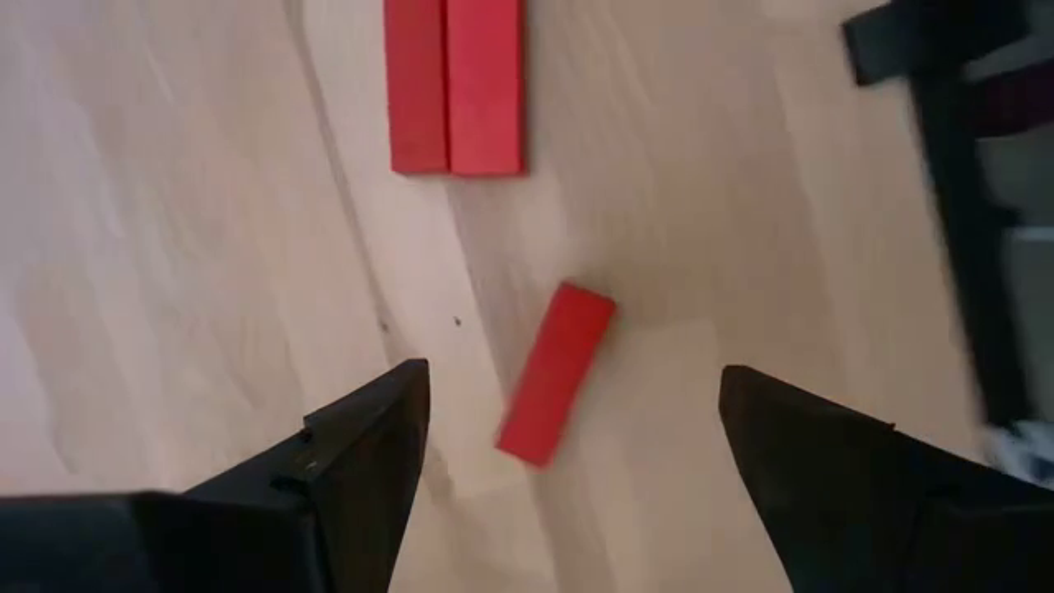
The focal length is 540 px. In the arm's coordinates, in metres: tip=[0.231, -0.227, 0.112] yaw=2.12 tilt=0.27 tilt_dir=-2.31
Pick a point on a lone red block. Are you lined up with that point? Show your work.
Lone red block: at (557, 373)
Spot straight below the gripper: (578, 323)
Error right in the picture ≈ -0.009 m
Error up in the picture ≈ -0.022 m
Picture right, in the arm's axes = (cos(yaw), sin(yaw)) = (cos(2.12), sin(2.12)) = (-0.522, 0.853)
Picture up, in the arm's axes = (-sin(yaw), cos(yaw)) = (-0.853, -0.522)
Move = error right × picture right + error up × picture up = -0.009 × (-0.522, 0.853) + (-0.022) × (-0.853, -0.522) = (0.023, 0.004) m
Target = tip + move = (0.231, -0.227) + (0.023, 0.004) = (0.254, -0.223) m
Distance to move = √(0.023² + 0.004²) = 0.023 m
Lined up (within 0.02 m)? 0.023 ≥ 0.02, so no
